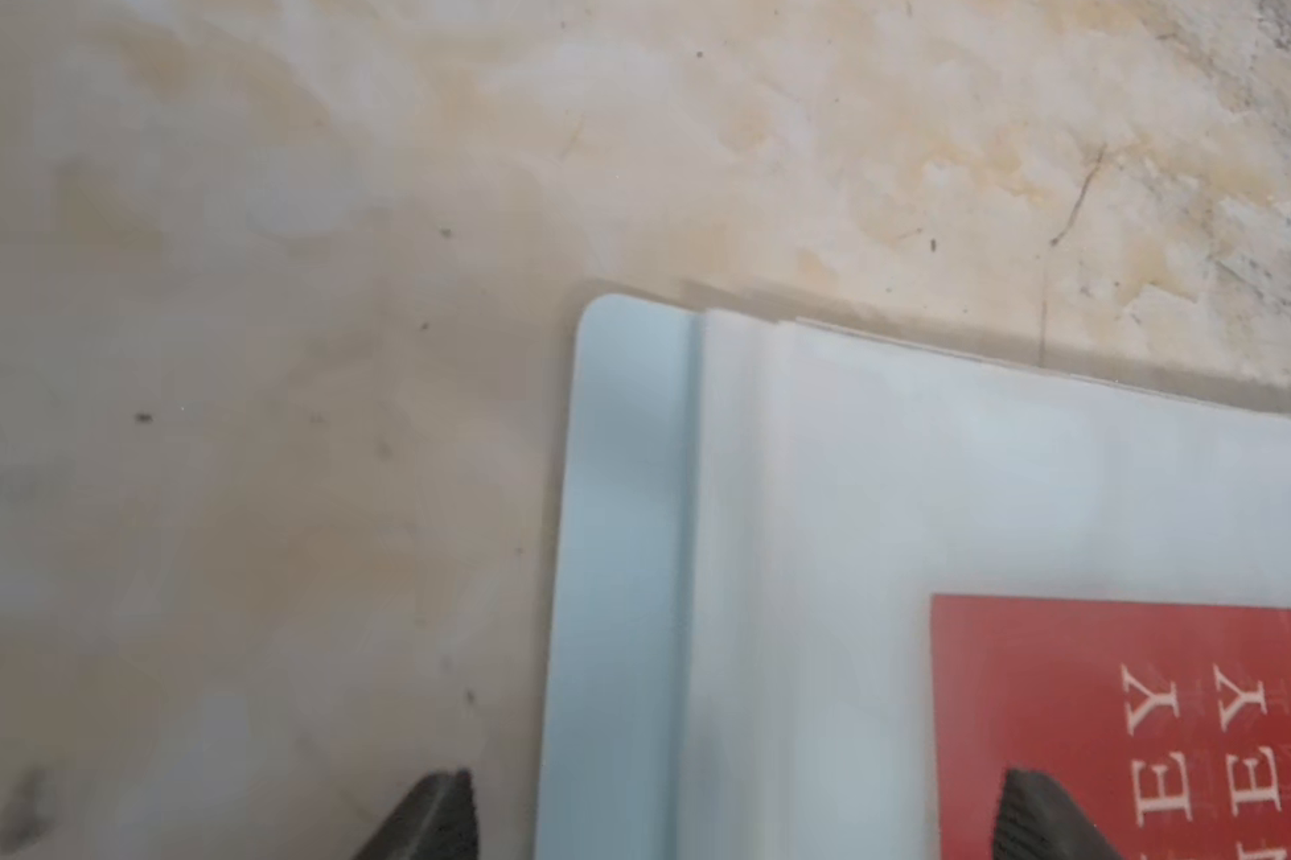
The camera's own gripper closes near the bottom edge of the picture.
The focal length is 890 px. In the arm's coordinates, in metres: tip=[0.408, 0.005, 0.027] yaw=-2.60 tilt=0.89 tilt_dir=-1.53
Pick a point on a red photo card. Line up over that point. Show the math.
Red photo card: at (1269, 747)
Going straight down, the gripper lands at: (676, 803)
Offset right in the picture ≈ 0.105 m
Offset up in the picture ≈ 0.000 m
Picture right, in the arm's axes = (cos(yaw), sin(yaw)) = (cos(-2.60), sin(-2.60)) = (-0.857, -0.516)
Picture up, in the arm's axes = (-sin(yaw), cos(yaw)) = (0.516, -0.857)
Move = offset right · picture right + offset up · picture up = 0.105 · (-0.857, -0.516) + 0.000 · (0.516, -0.857) = (-0.090, -0.054) m
Target = tip + move = (0.408, 0.005) + (-0.090, -0.054) = (0.318, -0.049) m
Distance to move = √((-0.090)² + (-0.054)²) = 0.105 m
Lined up before moving (within 0.02 m)? 0.105 ≥ 0.02, so no
